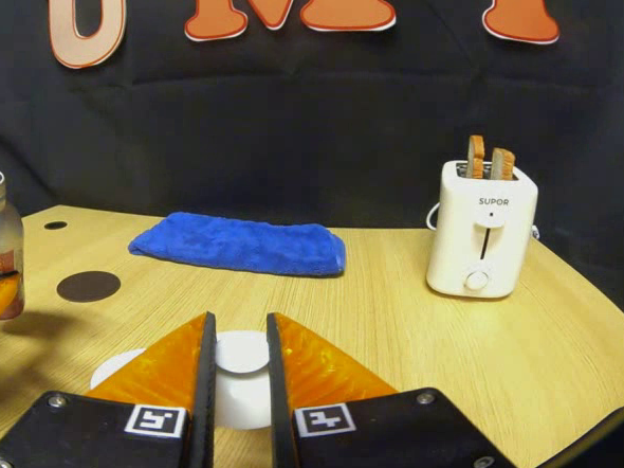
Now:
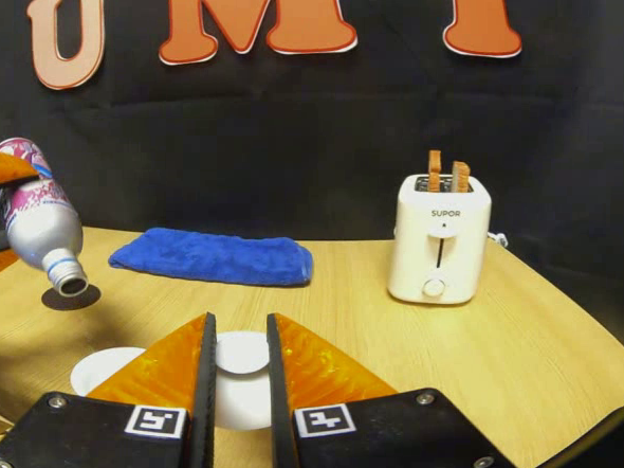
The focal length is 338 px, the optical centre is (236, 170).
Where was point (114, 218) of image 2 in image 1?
[134, 202]
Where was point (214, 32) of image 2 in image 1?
[243, 7]
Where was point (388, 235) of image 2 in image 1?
[423, 224]
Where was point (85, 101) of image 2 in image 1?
[104, 79]
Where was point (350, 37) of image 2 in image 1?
[388, 15]
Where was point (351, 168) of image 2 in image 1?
[387, 153]
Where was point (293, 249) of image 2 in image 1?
[325, 237]
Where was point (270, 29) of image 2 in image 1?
[303, 4]
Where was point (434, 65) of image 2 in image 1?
[472, 48]
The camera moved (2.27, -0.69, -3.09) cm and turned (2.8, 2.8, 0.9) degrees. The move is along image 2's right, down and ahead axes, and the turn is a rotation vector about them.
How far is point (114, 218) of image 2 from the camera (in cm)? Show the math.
Same point in image 1: (134, 202)
Lens distortion: too large to triangulate
Depth ≈ 73.8 cm
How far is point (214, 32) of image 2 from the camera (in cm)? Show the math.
Same point in image 1: (243, 7)
Lens distortion: too large to triangulate
Depth ≈ 56.3 cm
